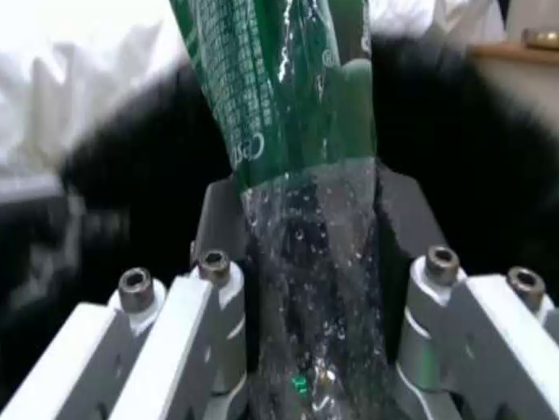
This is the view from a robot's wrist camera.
direct distance the spot at pixel 498,61–the spot at pixel 415,6 (inches) ... 10.9
the spot at pixel 485,60 depth estimate (inches) ... 36.1
the spot at pixel 498,61 depth (inches) ... 35.2
estimated depth of the spot at pixel 415,6 (inches) ... 29.7
the spot at pixel 127,205 camera depth (inches) ... 7.6
point-to-point distance the spot at pixel 485,60–the spot at pixel 127,205 (inches) ... 37.4
